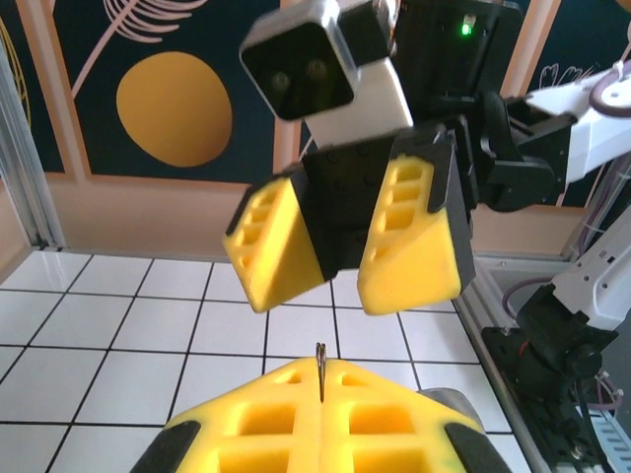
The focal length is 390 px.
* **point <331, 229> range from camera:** 8.2 inches
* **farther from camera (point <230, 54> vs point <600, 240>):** Point <230, 54>
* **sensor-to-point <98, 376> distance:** 18.3 inches
